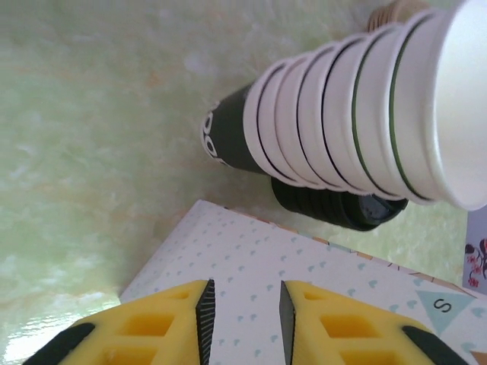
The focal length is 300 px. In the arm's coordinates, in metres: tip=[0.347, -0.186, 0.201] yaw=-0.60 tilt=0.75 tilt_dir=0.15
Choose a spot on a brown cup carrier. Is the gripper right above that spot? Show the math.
Brown cup carrier: at (388, 14)
Spot straight below the gripper: (124, 211)
Error right in the picture ≈ 0.264 m
Error up in the picture ≈ 0.211 m
Picture right, in the arm's axes = (cos(yaw), sin(yaw)) = (cos(-0.60), sin(-0.60)) = (0.825, -0.565)
Picture up, in the arm's axes = (-sin(yaw), cos(yaw)) = (0.565, 0.825)
Move = error right × picture right + error up × picture up = 0.264 × (0.825, -0.565) + 0.211 × (0.565, 0.825) = (0.337, 0.025) m
Target = tip + move = (0.347, -0.186) + (0.337, 0.025) = (0.684, -0.161) m
Distance to move = √(0.337² + 0.025²) = 0.338 m
Lined up (within 0.02 m)? 0.338 ≥ 0.02, so no
